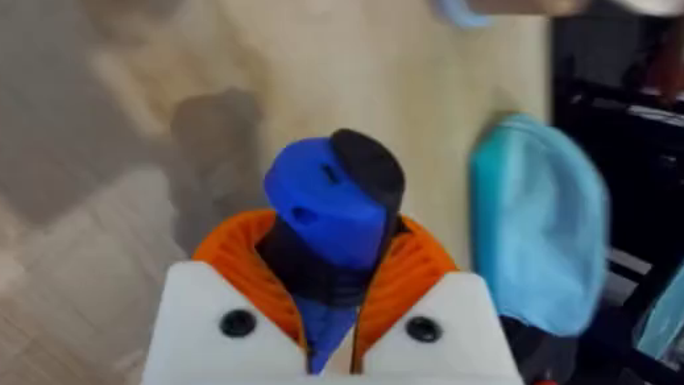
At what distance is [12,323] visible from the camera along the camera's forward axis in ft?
0.613

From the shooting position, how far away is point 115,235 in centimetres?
20.4

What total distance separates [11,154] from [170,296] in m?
0.086

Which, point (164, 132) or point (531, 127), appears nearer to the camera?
point (164, 132)

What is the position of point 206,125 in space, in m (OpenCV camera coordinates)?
(-0.062, -0.030, 0.218)

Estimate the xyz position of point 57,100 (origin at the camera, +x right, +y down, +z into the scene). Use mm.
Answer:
(-104, -34, 173)

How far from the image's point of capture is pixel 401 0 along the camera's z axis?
0.280 metres

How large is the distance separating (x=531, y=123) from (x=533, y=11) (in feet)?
0.372

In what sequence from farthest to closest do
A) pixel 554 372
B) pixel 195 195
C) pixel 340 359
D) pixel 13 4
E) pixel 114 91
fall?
pixel 554 372 > pixel 340 359 > pixel 195 195 > pixel 114 91 > pixel 13 4

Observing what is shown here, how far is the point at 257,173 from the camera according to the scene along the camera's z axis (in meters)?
0.248

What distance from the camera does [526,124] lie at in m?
0.371

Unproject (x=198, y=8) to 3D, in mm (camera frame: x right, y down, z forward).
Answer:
(-60, -77, 199)

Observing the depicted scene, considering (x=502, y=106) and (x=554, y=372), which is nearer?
(x=502, y=106)

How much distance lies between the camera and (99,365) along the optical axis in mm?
221

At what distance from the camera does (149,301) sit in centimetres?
22.8

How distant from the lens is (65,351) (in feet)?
0.677

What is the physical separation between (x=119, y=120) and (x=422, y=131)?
0.203 metres

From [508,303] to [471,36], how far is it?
24.9 centimetres

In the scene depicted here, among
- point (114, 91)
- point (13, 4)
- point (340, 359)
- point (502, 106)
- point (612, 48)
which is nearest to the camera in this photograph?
point (13, 4)

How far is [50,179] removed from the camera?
0.179m

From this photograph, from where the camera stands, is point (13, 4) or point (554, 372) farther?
point (554, 372)

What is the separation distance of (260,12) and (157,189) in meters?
0.092

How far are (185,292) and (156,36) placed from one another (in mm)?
108
